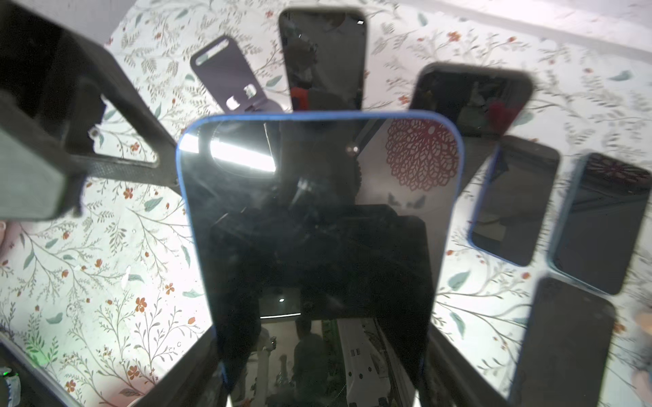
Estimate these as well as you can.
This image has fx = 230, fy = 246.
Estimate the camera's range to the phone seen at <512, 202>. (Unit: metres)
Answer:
It's about 0.279 metres away.
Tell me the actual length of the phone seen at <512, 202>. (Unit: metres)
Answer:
Roughly 0.146 metres at its longest.
